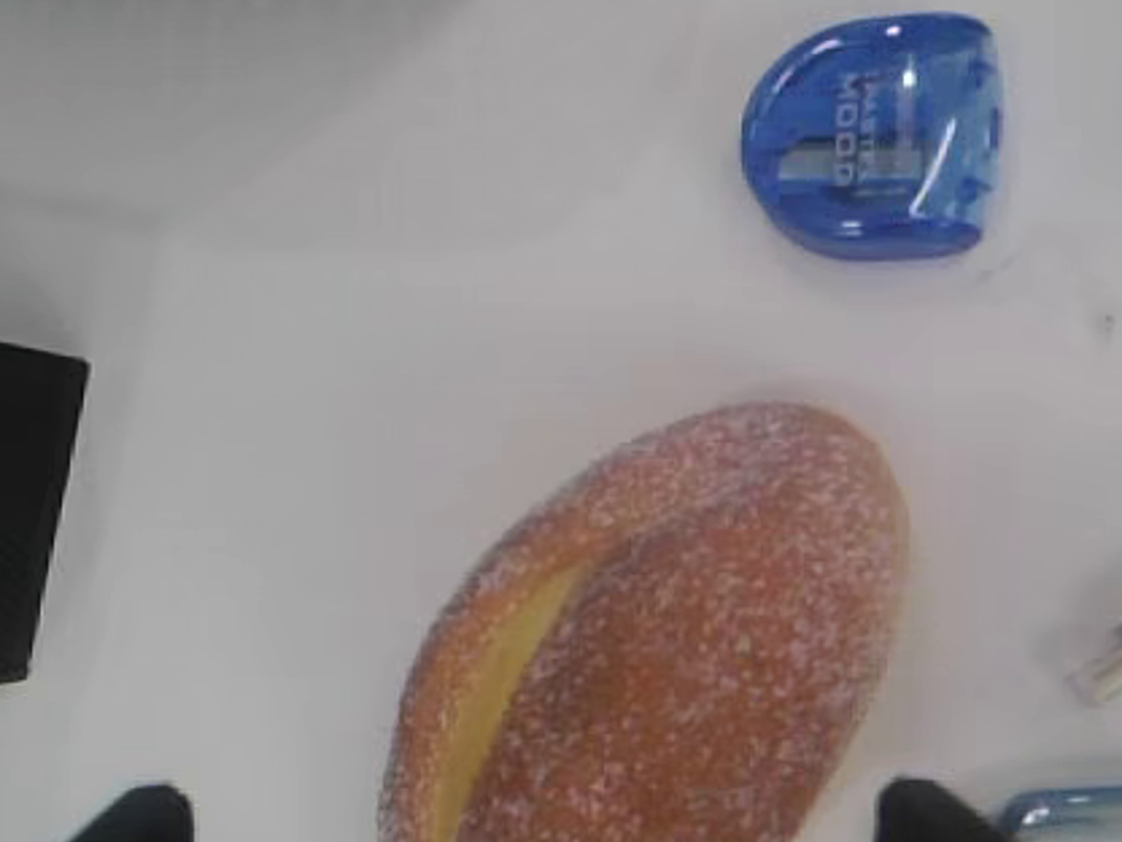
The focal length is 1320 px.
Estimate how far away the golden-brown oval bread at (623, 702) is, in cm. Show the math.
Actual size ≈ 5.9 cm
Endpoints: (465, 584), (795, 832)
Apparent size = √((795 - 465)² + (832 - 584)²) = 413 px
Distance = focal length × actual size / apparent size = 1320 × 5.9 / 413 = 18.9 cm
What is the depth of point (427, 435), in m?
0.258
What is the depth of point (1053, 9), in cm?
22.0
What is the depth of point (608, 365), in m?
0.245
